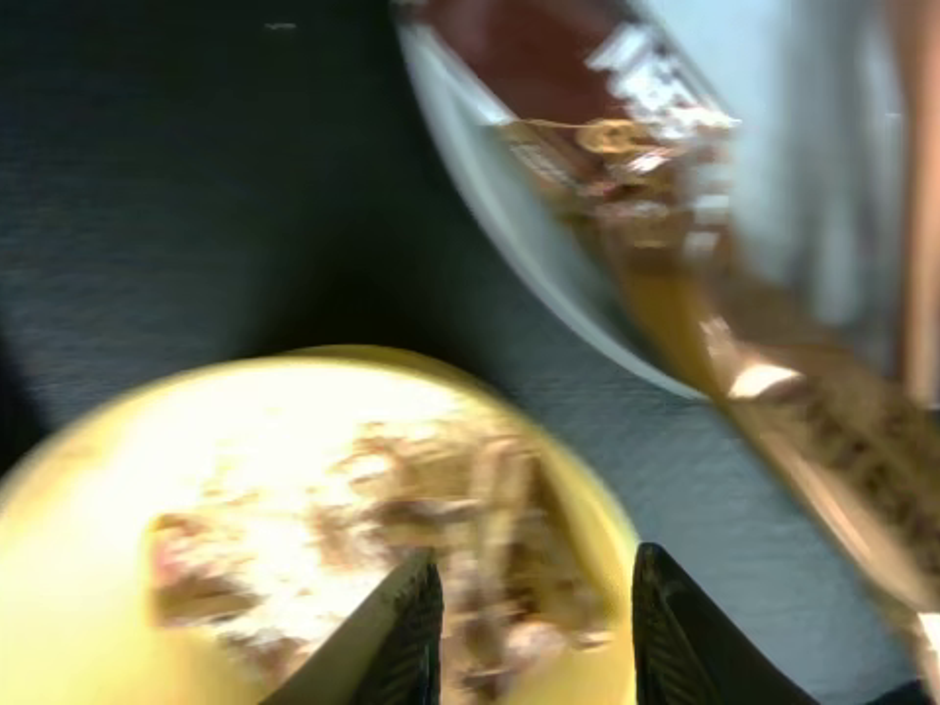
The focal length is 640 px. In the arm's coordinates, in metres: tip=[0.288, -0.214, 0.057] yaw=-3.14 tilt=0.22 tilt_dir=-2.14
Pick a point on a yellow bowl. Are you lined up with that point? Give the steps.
Yellow bowl: at (55, 639)
Spot straight below the gripper: (515, 463)
Error right in the image ≈ -0.088 m
Error up in the image ≈ -0.027 m
Image right, in the arm's axes = (cos(yaw), sin(yaw)) = (cos(-3.14), sin(-3.14)) = (-1.000, -0.002)
Image up, in the arm's axes = (-sin(yaw), cos(yaw)) = (0.002, -1.000)
Move = error right × image right + error up × image up = -0.088 × (-1.000, -0.002) + (-0.027) × (0.002, -1.000) = (0.088, 0.027) m
Goal = tip + move = (0.288, -0.214) + (0.088, 0.027) = (0.376, -0.187) m
Length of the move = √(0.088² + 0.027²) = 0.092 m
Lined up (within 0.02 m)? 0.092 ≥ 0.02, so no
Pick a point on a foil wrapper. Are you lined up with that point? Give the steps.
Foil wrapper: at (582, 87)
Spot straight below the gripper: (515, 463)
Error right in the image ≈ 0.011 m
Error up in the image ≈ 0.073 m
Image right, in the arm's axes = (cos(yaw), sin(yaw)) = (cos(-3.14), sin(-3.14)) = (-1.000, -0.002)
Image up, in the arm's axes = (-sin(yaw), cos(yaw)) = (0.002, -1.000)
Move = error right × image right + error up × image up = 0.011 × (-1.000, -0.002) + 0.073 × (0.002, -1.000) = (-0.011, -0.073) m
Goal = tip + move = (0.288, -0.214) + (-0.011, -0.073) = (0.277, -0.287) m
Length of the move = √((-0.011)² + (-0.073)²) = 0.074 m
Lined up (within 0.02 m)? 0.074 ≥ 0.02, so no
